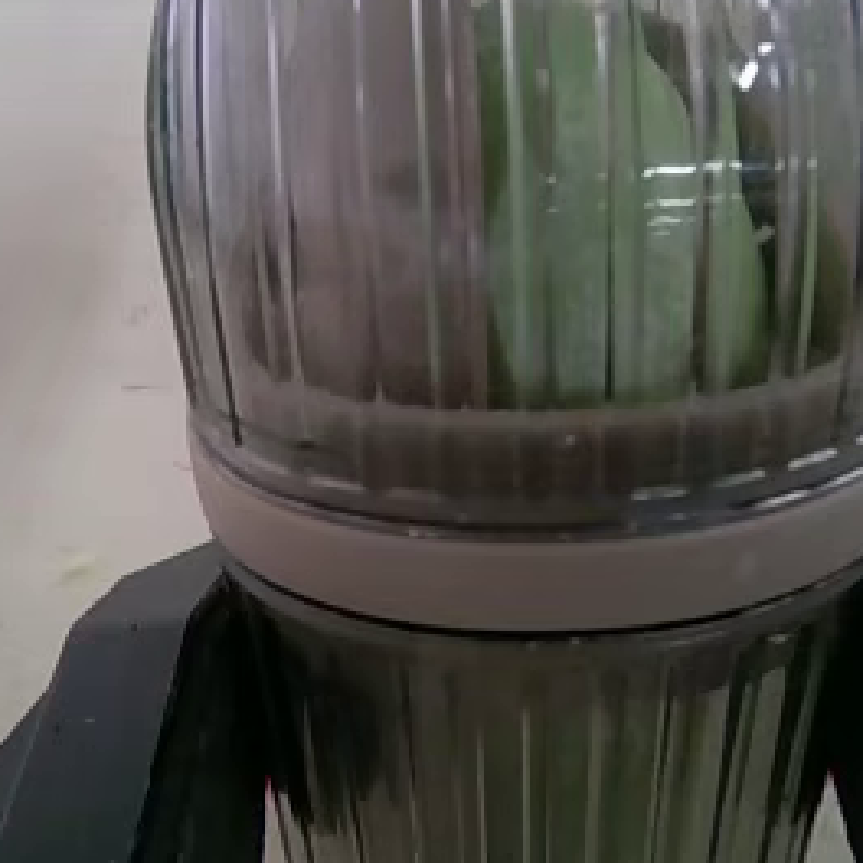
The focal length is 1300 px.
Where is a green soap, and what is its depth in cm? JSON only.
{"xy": [599, 230], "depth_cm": 6.2}
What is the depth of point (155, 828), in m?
0.061
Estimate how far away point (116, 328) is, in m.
0.224
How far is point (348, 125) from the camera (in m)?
0.064
